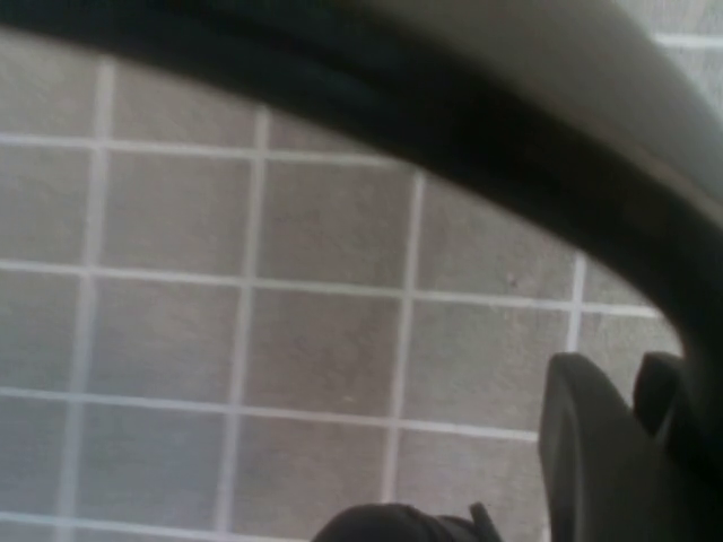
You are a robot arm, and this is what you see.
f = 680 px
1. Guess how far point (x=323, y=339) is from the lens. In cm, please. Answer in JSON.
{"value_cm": 21.2}
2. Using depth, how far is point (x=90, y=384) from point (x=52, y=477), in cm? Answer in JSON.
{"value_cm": 3.2}
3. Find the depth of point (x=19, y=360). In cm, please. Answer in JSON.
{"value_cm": 22.1}
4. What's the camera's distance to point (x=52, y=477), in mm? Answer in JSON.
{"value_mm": 220}
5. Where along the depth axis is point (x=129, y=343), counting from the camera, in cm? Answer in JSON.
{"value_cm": 21.7}
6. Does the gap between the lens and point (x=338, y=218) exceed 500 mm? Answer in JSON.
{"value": false}
